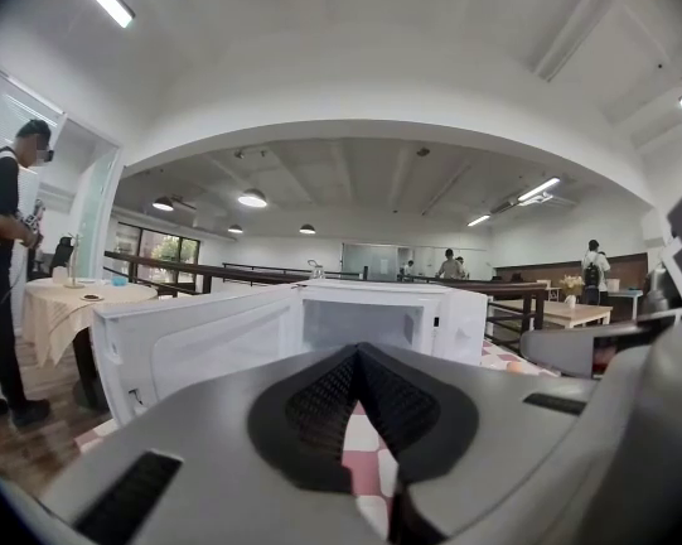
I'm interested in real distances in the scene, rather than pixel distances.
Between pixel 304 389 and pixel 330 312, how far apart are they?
2.061ft

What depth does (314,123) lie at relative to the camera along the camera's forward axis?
3.848 ft

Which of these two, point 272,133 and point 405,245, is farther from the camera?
point 405,245

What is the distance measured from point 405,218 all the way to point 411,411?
15.504 ft

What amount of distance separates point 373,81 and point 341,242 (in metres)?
3.496

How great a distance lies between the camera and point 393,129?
1.149m

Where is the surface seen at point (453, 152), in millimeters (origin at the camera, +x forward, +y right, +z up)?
(2240, 1686, 1785)

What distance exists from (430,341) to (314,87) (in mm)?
1878

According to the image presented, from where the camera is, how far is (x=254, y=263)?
182.00 inches

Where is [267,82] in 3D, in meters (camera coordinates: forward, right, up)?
(1.195, -0.710, 1.719)

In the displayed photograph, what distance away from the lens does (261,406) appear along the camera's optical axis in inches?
2.18

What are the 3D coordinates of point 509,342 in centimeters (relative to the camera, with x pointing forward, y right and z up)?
(115.3, 130.5, -59.0)

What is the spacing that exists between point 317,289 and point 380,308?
0.316m

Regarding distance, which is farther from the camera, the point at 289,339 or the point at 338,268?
the point at 338,268

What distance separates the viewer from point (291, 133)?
1.280 meters

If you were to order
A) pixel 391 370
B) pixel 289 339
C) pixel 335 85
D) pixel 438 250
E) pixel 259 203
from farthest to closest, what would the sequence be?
pixel 438 250
pixel 259 203
pixel 335 85
pixel 289 339
pixel 391 370

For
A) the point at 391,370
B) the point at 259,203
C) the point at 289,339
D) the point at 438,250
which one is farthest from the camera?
the point at 438,250

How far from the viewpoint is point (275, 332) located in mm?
335

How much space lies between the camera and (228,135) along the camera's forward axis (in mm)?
1292

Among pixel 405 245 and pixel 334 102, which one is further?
pixel 405 245

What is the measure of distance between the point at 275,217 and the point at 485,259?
18.129 feet

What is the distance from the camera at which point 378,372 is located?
0.090 metres

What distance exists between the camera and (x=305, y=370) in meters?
0.081
